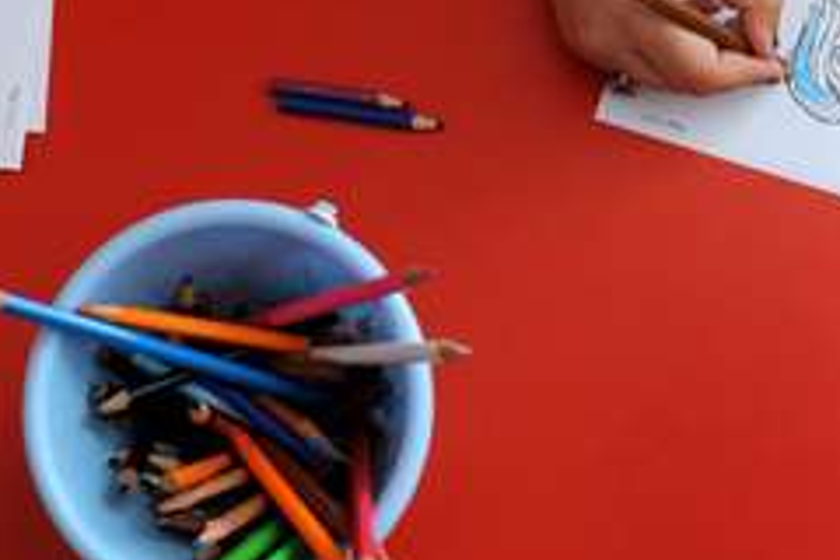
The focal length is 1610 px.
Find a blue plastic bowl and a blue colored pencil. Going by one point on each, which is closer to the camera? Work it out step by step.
Blue plastic bowl: pixel (229, 274), depth ~ 67.7 cm
Blue colored pencil: pixel (152, 348), depth ~ 60.2 cm
Compare the depths: 60.2 < 67.7
Closer: blue colored pencil
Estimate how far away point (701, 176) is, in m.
0.757
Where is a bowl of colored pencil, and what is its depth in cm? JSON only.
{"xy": [229, 407], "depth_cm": 62.6}
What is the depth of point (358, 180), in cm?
76.3
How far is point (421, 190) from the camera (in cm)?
76.1
